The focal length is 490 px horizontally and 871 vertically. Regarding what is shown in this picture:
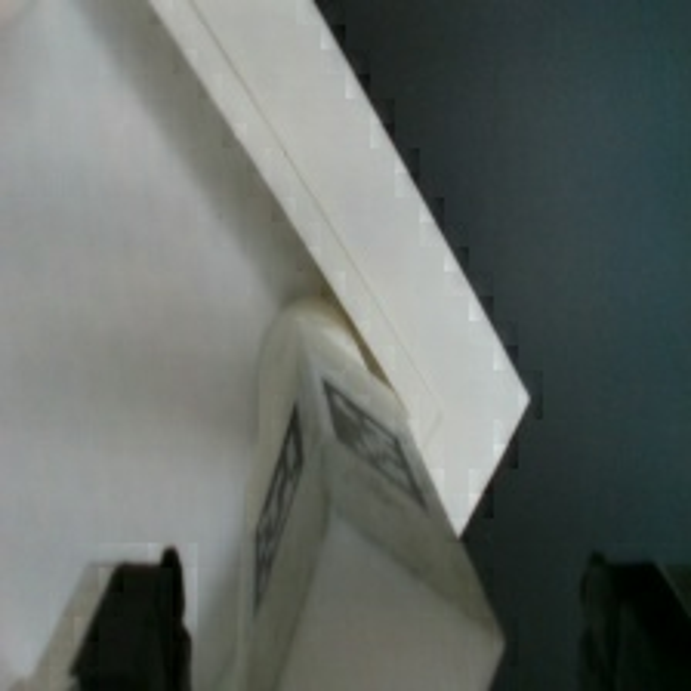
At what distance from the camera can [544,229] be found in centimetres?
17.0

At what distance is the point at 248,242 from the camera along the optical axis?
0.151 meters

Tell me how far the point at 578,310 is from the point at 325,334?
0.326ft

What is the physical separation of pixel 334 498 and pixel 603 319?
0.475ft

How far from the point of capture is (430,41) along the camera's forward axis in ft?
0.508

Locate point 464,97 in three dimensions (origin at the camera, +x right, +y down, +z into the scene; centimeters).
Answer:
(3.7, -4.5, 15.9)

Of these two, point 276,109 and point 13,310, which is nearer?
point 276,109

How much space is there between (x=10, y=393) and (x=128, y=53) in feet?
0.218

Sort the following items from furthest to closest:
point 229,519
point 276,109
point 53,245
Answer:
point 229,519, point 53,245, point 276,109

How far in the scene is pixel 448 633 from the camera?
0.240 feet

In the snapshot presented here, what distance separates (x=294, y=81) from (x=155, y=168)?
49 millimetres

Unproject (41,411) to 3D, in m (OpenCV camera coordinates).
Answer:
(-0.093, 0.012, 0.147)

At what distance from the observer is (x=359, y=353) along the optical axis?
141 millimetres

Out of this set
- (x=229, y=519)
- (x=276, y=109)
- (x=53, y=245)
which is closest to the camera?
(x=276, y=109)

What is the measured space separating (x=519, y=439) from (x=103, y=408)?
0.141m

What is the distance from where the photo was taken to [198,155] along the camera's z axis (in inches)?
5.71

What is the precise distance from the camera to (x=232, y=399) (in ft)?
0.514

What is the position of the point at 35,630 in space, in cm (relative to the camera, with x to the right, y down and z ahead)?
(-10.0, 5.2, 15.5)

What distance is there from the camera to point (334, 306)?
0.154 m

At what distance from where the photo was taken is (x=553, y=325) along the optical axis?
6.91 inches

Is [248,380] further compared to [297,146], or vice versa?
[248,380]

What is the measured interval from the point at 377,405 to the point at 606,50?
112 millimetres

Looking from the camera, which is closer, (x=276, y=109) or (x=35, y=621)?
(x=276, y=109)
